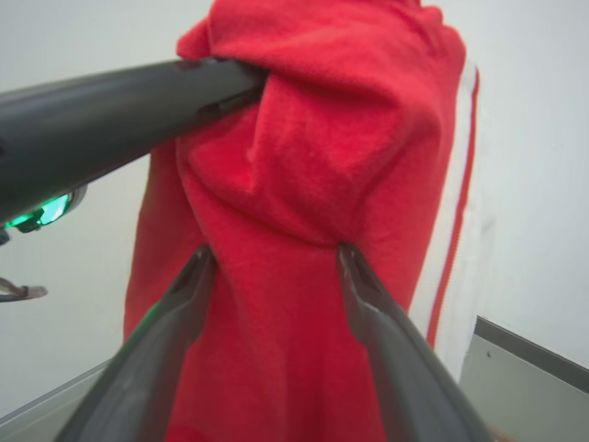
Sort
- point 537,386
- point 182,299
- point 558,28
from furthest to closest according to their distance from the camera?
1. point 537,386
2. point 558,28
3. point 182,299

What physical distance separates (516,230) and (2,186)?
64.6 centimetres

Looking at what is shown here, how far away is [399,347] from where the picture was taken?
0.068 meters

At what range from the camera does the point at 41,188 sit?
6.5 centimetres

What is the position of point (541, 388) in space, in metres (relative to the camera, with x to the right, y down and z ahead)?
(0.462, 0.311, 0.516)

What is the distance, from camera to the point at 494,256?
0.564 meters

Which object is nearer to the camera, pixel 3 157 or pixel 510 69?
pixel 3 157

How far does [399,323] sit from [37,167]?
0.092 m

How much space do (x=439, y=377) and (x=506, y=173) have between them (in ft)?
1.846

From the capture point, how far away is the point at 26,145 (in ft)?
0.200

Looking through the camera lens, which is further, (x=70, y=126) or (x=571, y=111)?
(x=571, y=111)

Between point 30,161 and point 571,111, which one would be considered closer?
point 30,161

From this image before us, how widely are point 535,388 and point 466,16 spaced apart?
659 mm

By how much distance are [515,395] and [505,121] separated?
1.602ft

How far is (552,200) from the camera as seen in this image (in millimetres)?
461

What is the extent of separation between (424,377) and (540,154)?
0.546 m

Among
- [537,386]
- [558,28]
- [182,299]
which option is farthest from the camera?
[537,386]

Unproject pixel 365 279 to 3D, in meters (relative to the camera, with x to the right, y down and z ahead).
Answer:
(0.022, 0.018, 0.091)

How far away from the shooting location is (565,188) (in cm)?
44.2

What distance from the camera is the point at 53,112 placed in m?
0.063

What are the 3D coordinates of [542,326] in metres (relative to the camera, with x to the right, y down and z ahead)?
(0.463, 0.195, 0.529)

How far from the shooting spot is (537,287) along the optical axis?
1.701 ft

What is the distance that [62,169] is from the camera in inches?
2.58
